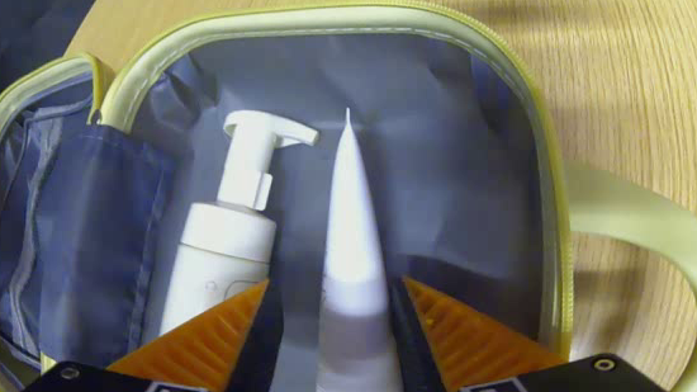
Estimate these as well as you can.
If you measured straight from pixel (331,349) to pixel (218,218) with a ruler, what would you get? ~7.9 cm
Estimate how far from the lens pixel (344,312) is. ~14.6 cm
What's the distance to pixel (322,239) from the camera position? ~19.5 cm
If I'm looking through this camera, how far away is pixel (252,193)? ~18.6 cm
Which object has the greater depth, pixel (331,349) or pixel (354,81)? pixel (354,81)
what's the real distance pixel (319,199) to pixel (344,312) ~7.2 cm
